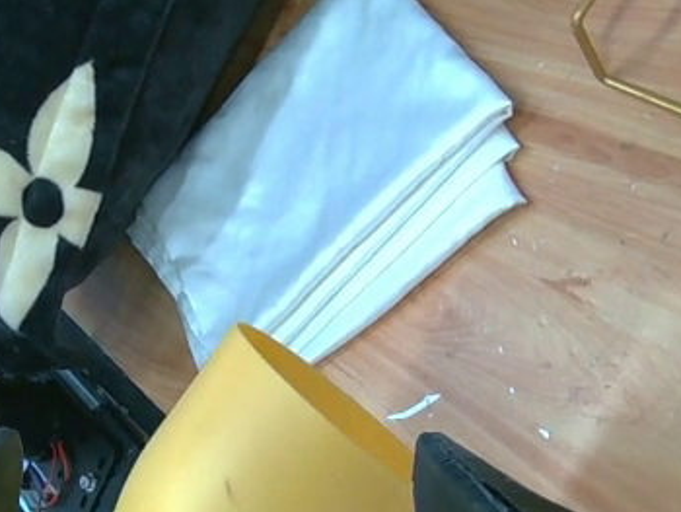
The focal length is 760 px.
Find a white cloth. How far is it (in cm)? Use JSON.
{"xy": [351, 166], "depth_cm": 43.8}
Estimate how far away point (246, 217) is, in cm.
49.2
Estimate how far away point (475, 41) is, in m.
0.410
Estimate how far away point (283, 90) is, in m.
0.487
